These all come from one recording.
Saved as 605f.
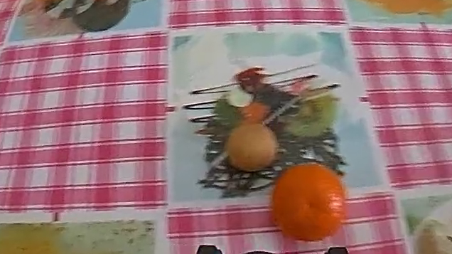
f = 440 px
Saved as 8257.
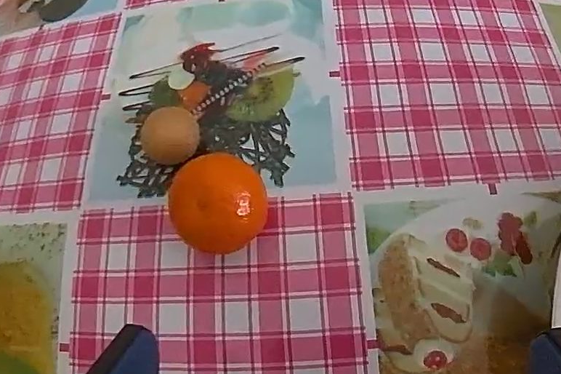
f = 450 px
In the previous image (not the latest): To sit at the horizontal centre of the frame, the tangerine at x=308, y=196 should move left.
